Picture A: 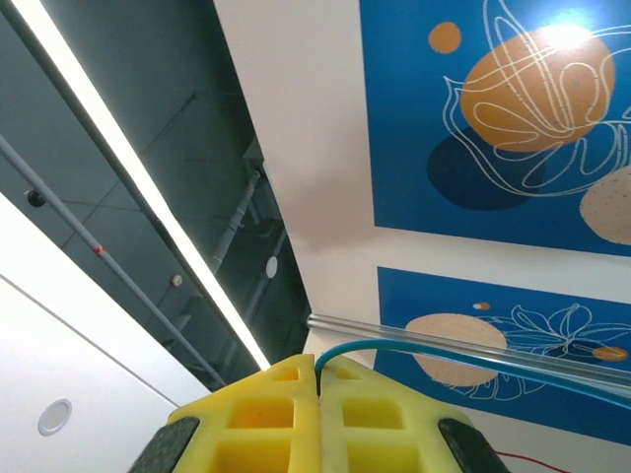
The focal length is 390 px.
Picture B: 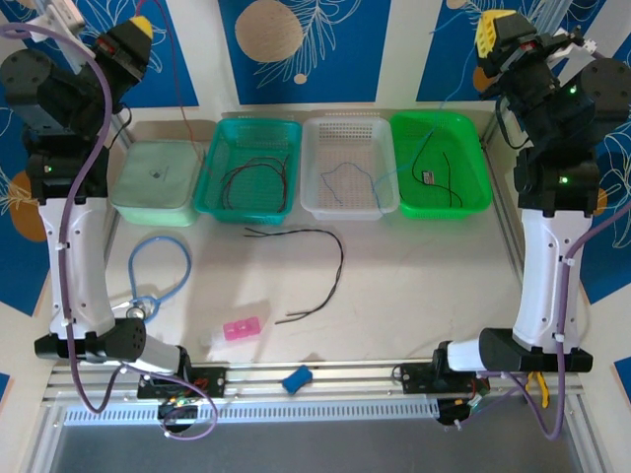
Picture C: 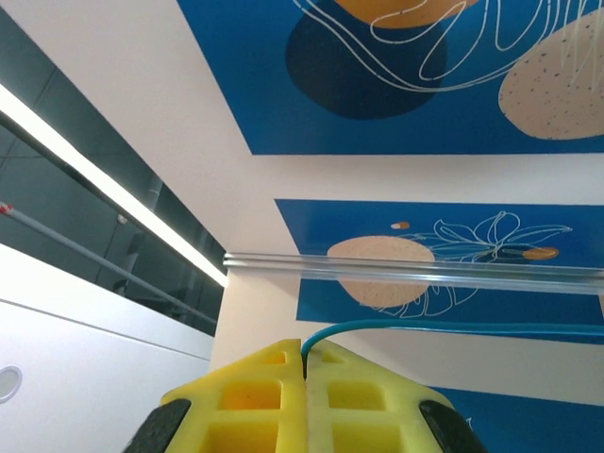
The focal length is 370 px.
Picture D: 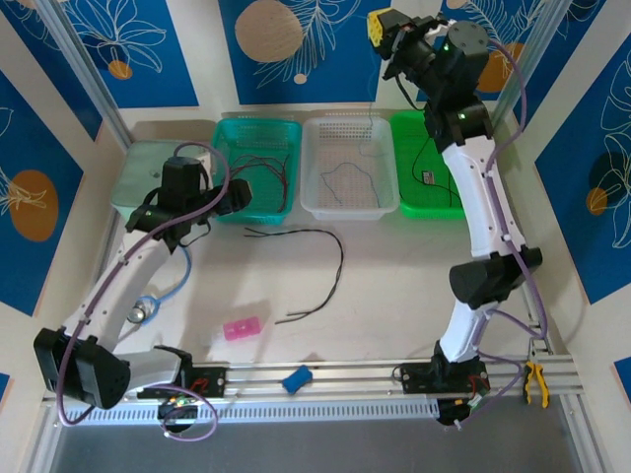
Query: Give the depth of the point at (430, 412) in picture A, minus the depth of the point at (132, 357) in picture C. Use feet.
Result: -7.0 feet
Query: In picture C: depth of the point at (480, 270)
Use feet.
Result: 2.6 feet
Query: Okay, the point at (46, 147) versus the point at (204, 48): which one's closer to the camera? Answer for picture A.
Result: the point at (46, 147)
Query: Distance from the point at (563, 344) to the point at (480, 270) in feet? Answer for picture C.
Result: 0.7 feet
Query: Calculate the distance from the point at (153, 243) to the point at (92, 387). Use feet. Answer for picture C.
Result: 3.6 feet
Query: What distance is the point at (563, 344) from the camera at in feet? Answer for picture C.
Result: 2.3 feet
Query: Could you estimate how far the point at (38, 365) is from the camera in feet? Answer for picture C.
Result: 5.3 feet
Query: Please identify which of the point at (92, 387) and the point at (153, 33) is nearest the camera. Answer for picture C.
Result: the point at (153, 33)
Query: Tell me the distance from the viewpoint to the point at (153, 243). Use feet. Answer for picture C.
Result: 8.9 feet
